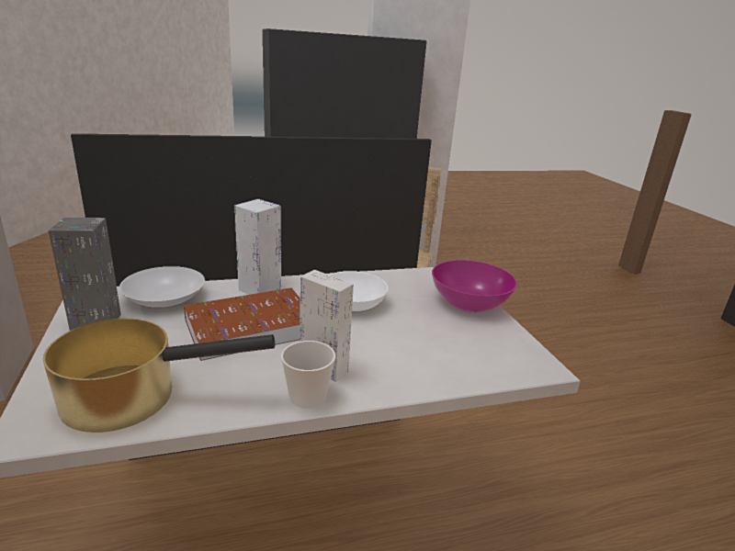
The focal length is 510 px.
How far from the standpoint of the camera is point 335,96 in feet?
7.150

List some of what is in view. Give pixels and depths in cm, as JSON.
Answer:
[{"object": "cup", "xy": [308, 382], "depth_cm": 77.9}, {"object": "pot", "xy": [117, 356], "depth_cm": 86.5}, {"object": "bowl", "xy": [473, 283], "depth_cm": 123.3}, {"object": "box", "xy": [84, 270], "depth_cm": 91.3}]

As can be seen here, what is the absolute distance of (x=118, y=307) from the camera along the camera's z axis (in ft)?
3.335

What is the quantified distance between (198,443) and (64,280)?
416 mm

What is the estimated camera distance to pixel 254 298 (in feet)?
3.477

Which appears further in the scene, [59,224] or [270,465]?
[270,465]

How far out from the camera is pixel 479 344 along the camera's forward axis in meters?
1.018

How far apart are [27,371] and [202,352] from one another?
0.337 m

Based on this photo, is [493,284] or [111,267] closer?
[111,267]

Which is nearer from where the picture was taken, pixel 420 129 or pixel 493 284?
pixel 493 284

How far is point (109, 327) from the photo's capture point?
0.840m

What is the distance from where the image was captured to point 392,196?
1.564 metres

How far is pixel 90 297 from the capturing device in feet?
3.071

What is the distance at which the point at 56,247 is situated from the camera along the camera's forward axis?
888mm

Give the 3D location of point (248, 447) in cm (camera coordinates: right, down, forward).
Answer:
(-42.1, 61.0, 179.1)

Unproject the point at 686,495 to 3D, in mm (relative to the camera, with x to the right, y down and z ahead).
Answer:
(1087, 749, 1720)

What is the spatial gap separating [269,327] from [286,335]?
0.037 meters

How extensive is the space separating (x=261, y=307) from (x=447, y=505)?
3.321 ft
